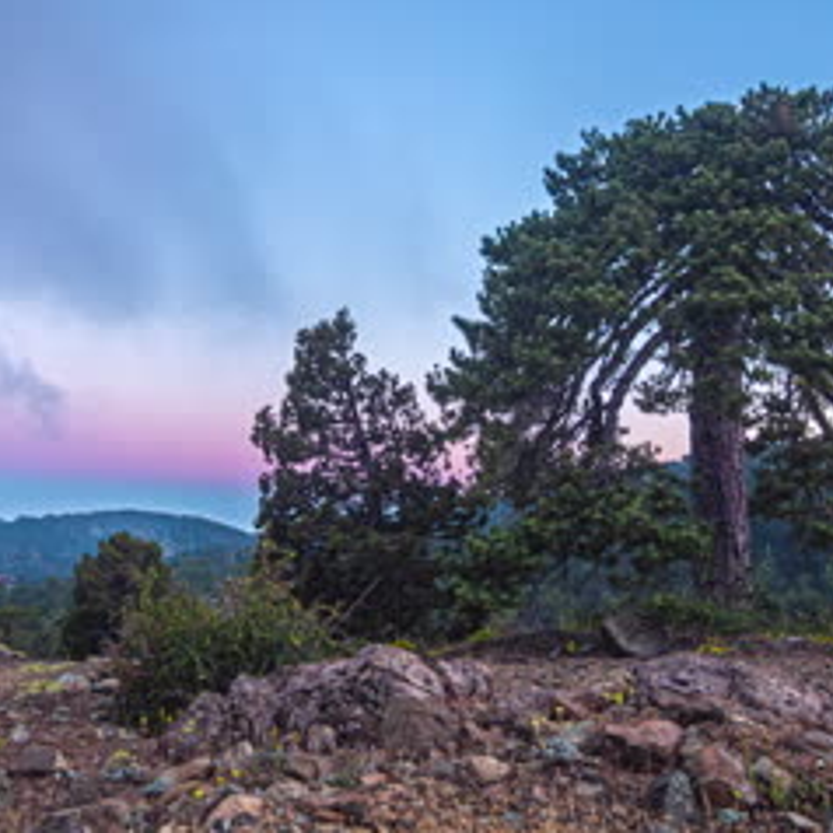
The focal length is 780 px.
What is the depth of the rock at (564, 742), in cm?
327.3
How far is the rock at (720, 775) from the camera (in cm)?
280.5
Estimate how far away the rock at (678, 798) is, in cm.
275.2
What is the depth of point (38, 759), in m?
3.932
